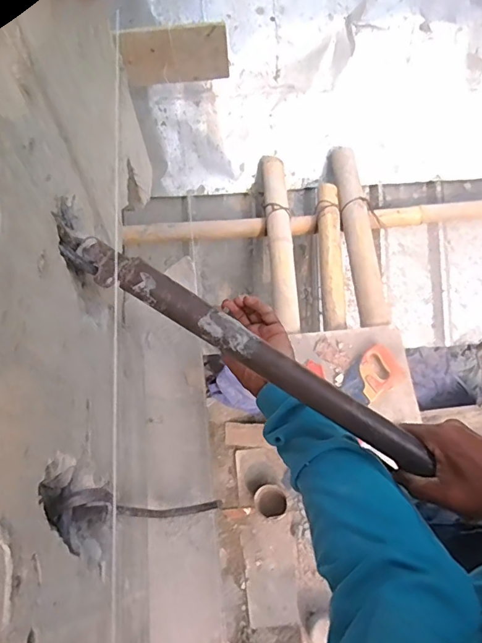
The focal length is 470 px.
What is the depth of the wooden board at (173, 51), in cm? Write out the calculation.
Edges: (121, 58), (228, 50)
Actual size ≈ 19.4 cm
Size in the image = √((228 − 121)² + (58 − 50)²) = 107 px
Depth = focal length × actual size ÷ size in the image = 470 × 19.4 ÷ 107 = 85.2 cm
